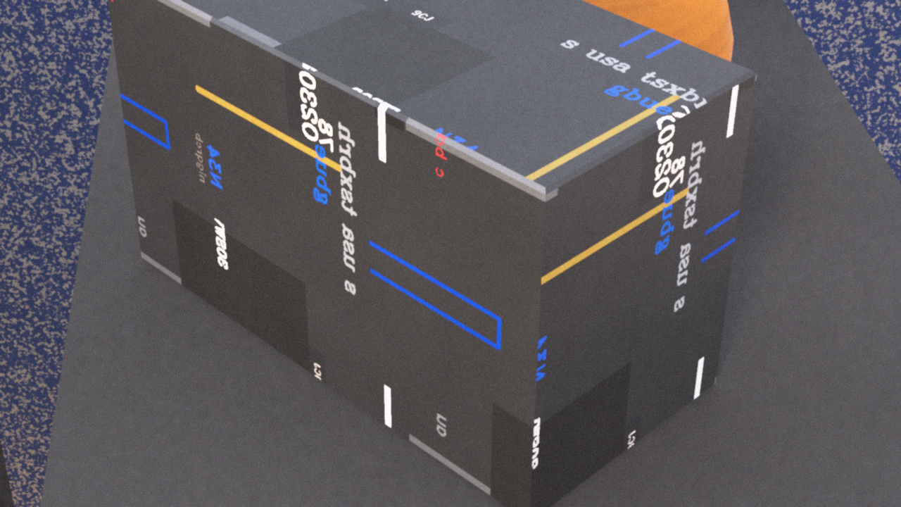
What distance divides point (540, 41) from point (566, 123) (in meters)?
0.03

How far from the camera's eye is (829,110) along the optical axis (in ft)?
1.50

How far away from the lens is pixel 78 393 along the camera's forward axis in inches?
13.75

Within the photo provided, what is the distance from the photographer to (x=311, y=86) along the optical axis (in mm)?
308

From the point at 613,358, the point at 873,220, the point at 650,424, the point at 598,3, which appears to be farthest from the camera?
the point at 873,220

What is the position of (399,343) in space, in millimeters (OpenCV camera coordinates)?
(-11, 19, 323)

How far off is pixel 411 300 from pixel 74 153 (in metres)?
0.67

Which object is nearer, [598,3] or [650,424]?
[650,424]

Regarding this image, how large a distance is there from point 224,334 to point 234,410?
0.03 m

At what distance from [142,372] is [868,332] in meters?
0.17

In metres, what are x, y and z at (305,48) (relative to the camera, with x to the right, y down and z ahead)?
(-0.029, -0.041, 0.313)

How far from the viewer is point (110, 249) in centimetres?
39.6

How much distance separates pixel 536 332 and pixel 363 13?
0.270 ft

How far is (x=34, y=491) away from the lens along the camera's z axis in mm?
1102

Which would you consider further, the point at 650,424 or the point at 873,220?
the point at 873,220

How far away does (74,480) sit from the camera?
1.071 ft

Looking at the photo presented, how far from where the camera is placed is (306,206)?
32.7 centimetres

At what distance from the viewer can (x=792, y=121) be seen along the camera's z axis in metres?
0.45

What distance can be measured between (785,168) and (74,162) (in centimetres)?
60.5

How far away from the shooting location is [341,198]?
0.32 metres

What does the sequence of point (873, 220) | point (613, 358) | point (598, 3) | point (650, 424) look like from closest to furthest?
point (613, 358)
point (650, 424)
point (598, 3)
point (873, 220)

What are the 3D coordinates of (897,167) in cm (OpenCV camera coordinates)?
(26.2, -5.1, 91.9)
